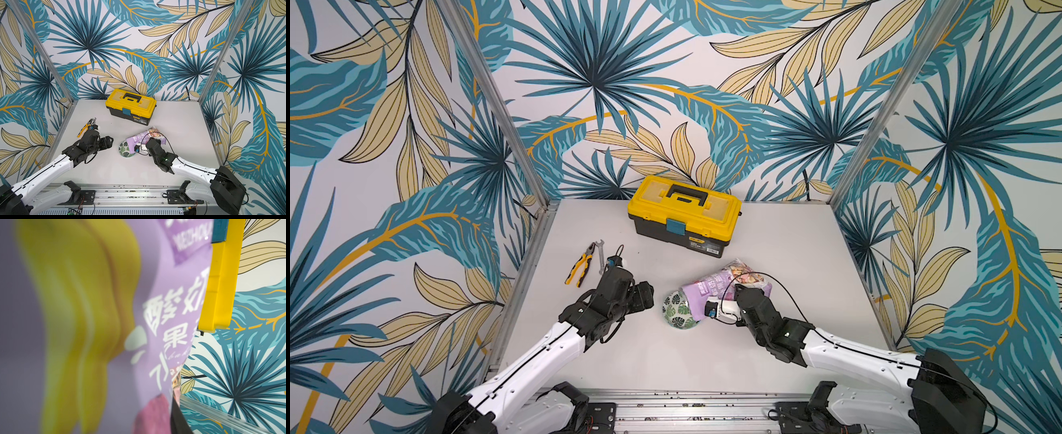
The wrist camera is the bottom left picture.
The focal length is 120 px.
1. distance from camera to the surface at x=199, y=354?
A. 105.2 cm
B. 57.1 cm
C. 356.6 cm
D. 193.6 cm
B.
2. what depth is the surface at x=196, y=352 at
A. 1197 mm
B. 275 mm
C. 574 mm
C.
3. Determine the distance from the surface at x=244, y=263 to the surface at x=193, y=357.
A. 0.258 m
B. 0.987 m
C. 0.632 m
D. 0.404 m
D.
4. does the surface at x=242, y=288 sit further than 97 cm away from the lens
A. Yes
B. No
B.
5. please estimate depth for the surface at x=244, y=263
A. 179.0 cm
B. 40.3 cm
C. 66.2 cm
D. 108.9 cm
B.
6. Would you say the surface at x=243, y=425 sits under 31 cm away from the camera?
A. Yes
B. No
B.
